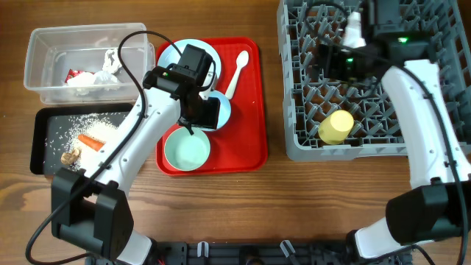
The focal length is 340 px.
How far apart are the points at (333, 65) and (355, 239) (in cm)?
35.4
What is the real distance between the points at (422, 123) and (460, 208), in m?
0.13
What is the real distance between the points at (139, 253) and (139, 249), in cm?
1.0
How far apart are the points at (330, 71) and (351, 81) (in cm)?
5.1
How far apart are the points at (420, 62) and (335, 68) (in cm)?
19.7
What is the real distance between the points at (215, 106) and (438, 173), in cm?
43.8
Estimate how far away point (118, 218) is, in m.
0.43
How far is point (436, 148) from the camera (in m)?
0.43
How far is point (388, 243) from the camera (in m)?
0.55
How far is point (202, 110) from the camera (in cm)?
69.3
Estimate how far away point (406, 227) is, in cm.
44.8
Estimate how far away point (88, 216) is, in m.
0.46
